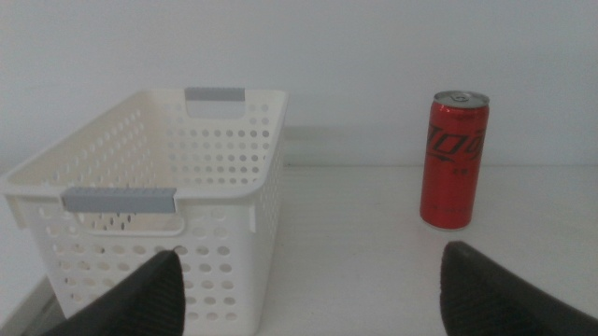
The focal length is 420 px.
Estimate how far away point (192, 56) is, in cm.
57.6
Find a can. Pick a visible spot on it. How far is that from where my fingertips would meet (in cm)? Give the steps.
Where the fingertips would meet: pixel (316, 271), depth ≈ 11.9 cm
Can: pixel (454, 160), depth ≈ 42.3 cm
Ahead = object depth - fingertip depth = 42.3 - 11.9 = 30.4 cm
Right of the fingertips ≈ 14.7 cm
Down from the fingertips ≈ -3.9 cm
Total distance = √(ahead² + right² + down²) = √(30.4² + 14.7² + (-3.9)²) = 34.0 cm
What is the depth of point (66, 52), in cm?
57.8
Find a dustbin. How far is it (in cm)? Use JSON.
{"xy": [224, 148], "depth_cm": 54.0}
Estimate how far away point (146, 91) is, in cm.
50.1
